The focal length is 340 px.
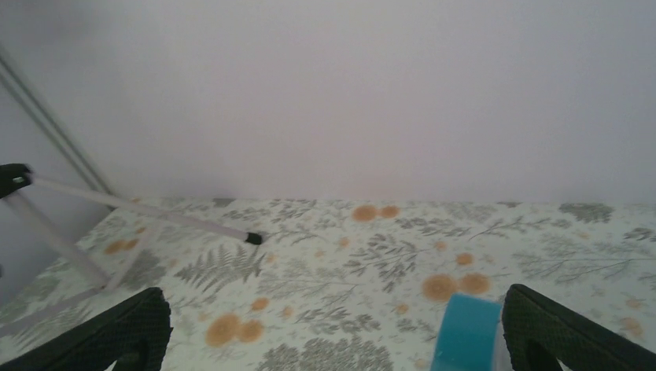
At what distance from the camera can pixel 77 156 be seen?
29.55 inches

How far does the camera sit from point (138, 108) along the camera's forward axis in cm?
61.2

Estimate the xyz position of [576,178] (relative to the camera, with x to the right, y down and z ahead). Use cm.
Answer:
(32.2, -0.9, 42.9)

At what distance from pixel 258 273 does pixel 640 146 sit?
51.0 centimetres

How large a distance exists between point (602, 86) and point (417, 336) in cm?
33.4

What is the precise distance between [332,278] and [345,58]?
289 millimetres

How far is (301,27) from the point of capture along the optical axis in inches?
16.65

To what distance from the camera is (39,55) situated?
1.996 feet

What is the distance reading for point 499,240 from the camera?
1.421ft

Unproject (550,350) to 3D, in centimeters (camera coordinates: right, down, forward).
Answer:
(5.0, 3.7, 7.4)

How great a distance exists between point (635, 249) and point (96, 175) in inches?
38.79

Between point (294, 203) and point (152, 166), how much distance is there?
0.331 meters

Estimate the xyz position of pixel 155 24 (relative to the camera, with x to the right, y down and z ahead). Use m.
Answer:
(-0.250, -0.233, 0.490)

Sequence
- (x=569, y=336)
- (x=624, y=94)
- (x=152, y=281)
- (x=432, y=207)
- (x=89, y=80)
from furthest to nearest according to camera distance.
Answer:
(x=89, y=80) → (x=152, y=281) → (x=432, y=207) → (x=624, y=94) → (x=569, y=336)

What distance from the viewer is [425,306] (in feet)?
1.274

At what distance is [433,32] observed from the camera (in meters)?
0.377

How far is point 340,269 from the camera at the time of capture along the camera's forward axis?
0.464m

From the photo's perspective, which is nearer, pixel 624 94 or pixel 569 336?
pixel 569 336

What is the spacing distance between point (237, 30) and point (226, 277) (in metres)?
0.355

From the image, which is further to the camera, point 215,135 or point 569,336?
point 215,135

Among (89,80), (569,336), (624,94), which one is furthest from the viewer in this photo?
(89,80)

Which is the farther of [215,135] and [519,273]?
[215,135]

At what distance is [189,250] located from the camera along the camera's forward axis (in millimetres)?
588
